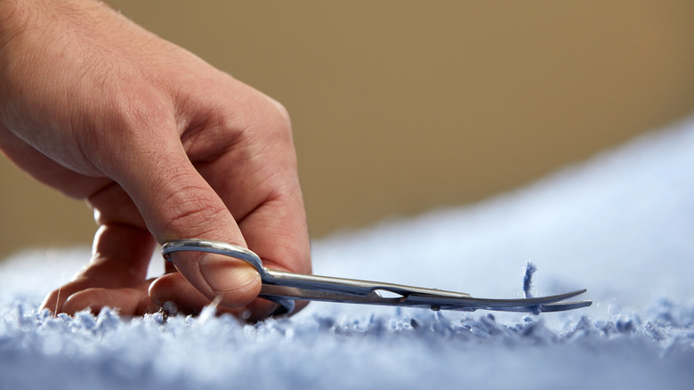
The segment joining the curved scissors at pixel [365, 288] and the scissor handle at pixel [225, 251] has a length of 1.9 inches.
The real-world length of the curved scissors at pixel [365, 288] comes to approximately 5.5 inches.
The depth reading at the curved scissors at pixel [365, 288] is 11.3 inches.
